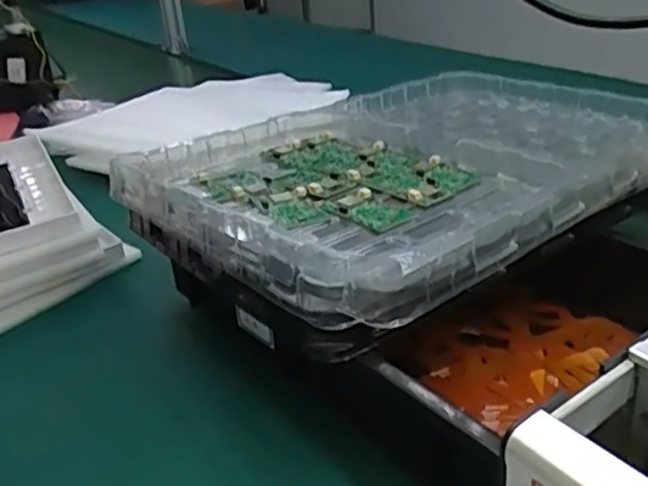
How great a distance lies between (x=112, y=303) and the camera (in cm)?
73.2

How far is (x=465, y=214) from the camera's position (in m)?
0.49

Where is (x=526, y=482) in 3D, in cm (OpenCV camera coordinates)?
(8.3, 9.8, 27.7)

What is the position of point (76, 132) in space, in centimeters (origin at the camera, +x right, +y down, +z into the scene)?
(-50.2, -22.5, 139.9)

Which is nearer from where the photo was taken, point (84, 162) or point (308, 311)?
point (308, 311)

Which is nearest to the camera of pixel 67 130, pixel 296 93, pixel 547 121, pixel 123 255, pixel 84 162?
pixel 547 121

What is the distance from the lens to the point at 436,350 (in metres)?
0.58

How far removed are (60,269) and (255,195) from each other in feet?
1.07

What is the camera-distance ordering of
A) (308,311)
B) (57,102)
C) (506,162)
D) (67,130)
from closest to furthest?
(308,311)
(506,162)
(67,130)
(57,102)

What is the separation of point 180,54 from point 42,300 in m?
2.00

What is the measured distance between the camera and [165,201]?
0.57 metres

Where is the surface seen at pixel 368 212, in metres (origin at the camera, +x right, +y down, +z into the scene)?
(0.033, -0.023, 0.506)

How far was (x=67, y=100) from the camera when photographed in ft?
6.15

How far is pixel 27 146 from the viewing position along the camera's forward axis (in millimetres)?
1086

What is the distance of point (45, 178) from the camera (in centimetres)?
101.4

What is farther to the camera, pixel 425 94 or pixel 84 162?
pixel 84 162

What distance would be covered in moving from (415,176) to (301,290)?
18.2 centimetres

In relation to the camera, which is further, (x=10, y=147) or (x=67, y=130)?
(x=67, y=130)

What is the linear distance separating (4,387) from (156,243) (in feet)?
0.57

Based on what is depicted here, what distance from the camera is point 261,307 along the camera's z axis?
0.49m

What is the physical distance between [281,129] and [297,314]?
0.33m

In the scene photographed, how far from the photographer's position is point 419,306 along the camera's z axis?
0.38m

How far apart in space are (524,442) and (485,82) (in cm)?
62.5
